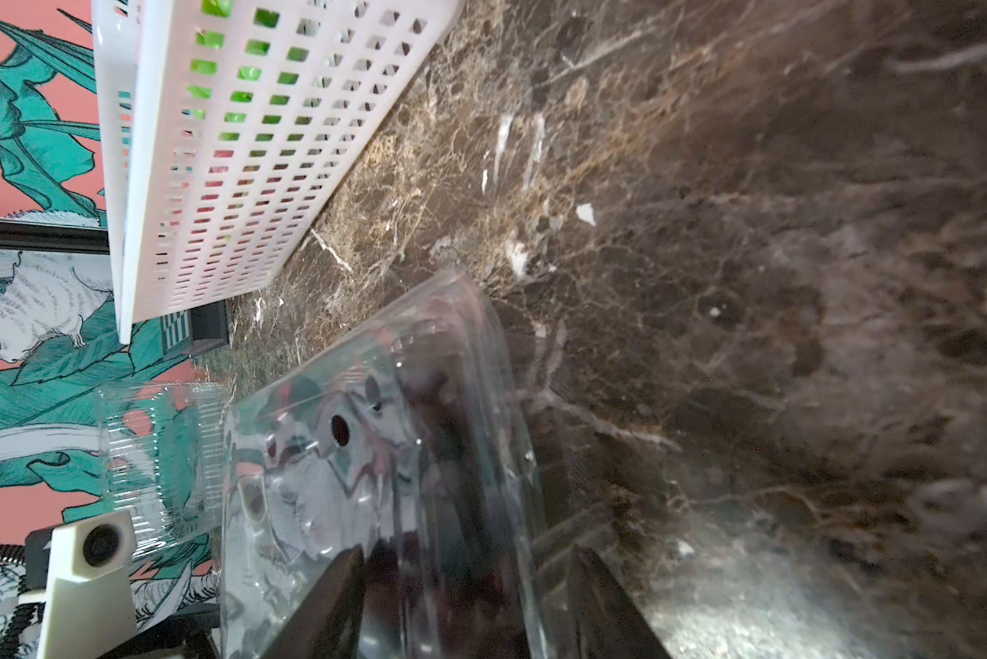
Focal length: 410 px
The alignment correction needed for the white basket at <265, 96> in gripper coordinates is 7.4 centimetres to the left and 9.3 centimetres up.
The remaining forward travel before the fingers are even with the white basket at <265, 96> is 11.0 centimetres.
